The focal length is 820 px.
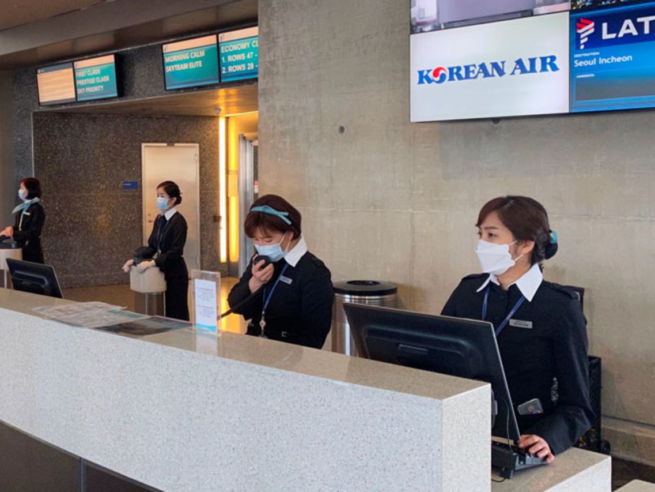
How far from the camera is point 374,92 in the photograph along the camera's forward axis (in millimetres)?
5769

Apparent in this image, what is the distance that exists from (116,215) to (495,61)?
8.54m

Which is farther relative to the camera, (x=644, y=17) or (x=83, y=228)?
(x=83, y=228)

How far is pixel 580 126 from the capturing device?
4589 millimetres

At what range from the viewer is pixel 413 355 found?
74.1 inches

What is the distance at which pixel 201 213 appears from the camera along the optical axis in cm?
1225

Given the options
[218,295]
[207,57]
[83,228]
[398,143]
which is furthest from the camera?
[83,228]

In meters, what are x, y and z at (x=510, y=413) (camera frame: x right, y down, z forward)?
(0.40, 0.36, 1.79)

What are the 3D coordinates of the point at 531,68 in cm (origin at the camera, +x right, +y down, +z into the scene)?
(114, -99, 459)

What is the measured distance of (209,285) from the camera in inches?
81.4

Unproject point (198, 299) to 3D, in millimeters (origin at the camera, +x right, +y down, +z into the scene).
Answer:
(-333, 138, 2134)

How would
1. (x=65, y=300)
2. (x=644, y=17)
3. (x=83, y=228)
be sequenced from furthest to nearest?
(x=83, y=228), (x=644, y=17), (x=65, y=300)

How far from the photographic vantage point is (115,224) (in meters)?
12.2

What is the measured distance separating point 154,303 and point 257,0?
2733 mm

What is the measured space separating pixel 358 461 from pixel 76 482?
1.08 metres

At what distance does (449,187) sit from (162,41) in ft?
17.1

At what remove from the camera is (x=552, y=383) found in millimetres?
2358

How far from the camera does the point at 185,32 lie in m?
8.91

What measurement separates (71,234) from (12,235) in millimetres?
3665

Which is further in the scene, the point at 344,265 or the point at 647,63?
the point at 344,265

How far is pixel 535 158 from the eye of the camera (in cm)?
481

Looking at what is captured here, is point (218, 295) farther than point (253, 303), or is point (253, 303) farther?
point (253, 303)

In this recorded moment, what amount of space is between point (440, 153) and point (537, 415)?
324 centimetres
